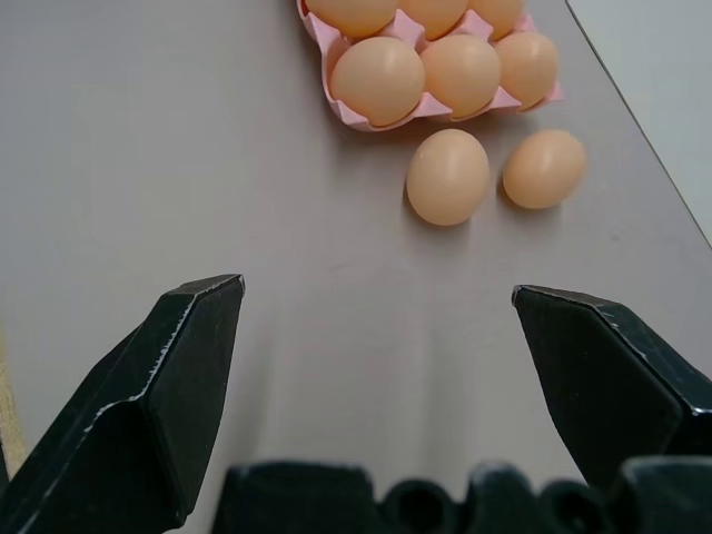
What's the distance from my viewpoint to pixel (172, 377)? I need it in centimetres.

approx. 6.3 cm

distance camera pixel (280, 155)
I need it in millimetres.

approx. 218 mm

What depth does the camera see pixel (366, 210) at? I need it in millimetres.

approx. 218 mm

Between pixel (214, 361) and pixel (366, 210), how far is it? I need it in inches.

approx. 5.8 in

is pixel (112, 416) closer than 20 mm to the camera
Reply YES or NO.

NO

